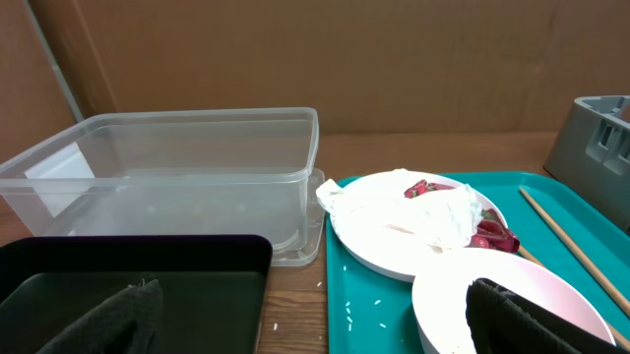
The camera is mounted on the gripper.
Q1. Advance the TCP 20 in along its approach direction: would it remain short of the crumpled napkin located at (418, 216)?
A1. No

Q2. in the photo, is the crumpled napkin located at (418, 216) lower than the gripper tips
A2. No.

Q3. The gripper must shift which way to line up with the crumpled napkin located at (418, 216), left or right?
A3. The crumpled napkin located at (418, 216) is positioned to the gripper's right.

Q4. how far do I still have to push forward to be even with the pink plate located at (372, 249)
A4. The gripper's remaining advance to be level with the pink plate located at (372, 249) is 195 mm.

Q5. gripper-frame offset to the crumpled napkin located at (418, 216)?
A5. Using the gripper's own axes, the move from the fingertips to the crumpled napkin located at (418, 216) is 109 mm to the right, 114 mm down and 216 mm forward.

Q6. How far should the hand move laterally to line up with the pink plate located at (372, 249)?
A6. With respect to the gripper tips, the lateral displacement of the pink plate located at (372, 249) is 59 mm to the right.

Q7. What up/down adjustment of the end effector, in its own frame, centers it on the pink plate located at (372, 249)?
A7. The TCP, moving up or down in the tool frame to center on the pink plate located at (372, 249), needs to go 140 mm down.

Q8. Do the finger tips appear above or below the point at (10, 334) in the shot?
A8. The finger tips appear above the point at (10, 334) in the shot.

